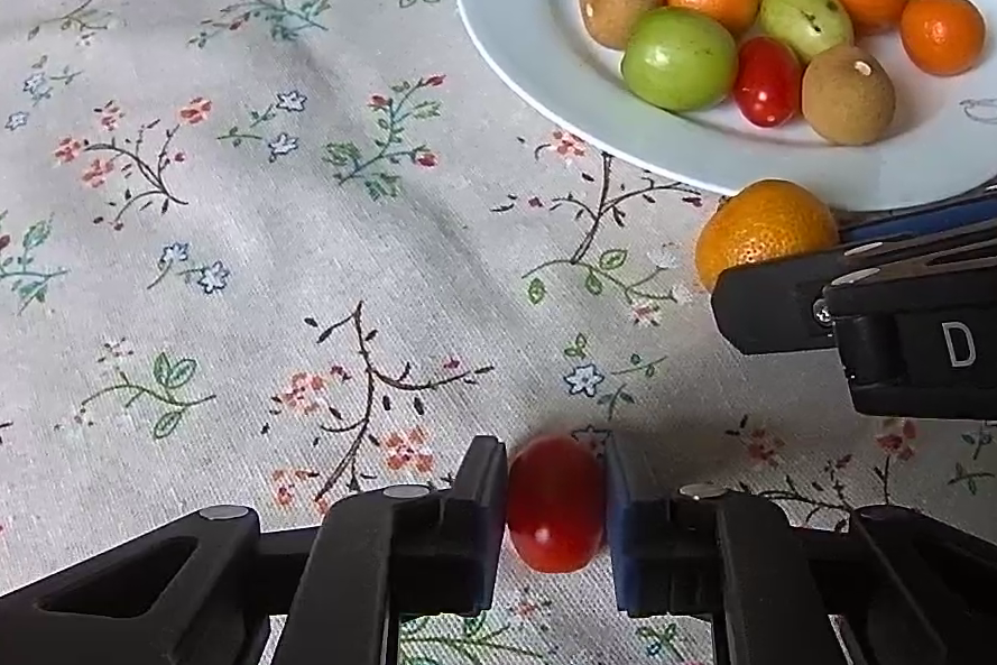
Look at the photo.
If this scene were split into depth-ordered layers for compositing, would the layer for the green fruit at 682,54 sit below the layer for the small red tomato at 557,479?

yes

Suppose a toy car drives from the green fruit at 682,54 straight to the photo's left side. Does it have to cross the middle of the photo?

yes

A laser rangefinder at the camera fires one pulse that strikes both the green fruit at 682,54 and the small red tomato at 557,479. Does the reflection off the green fruit at 682,54 come back later?

yes

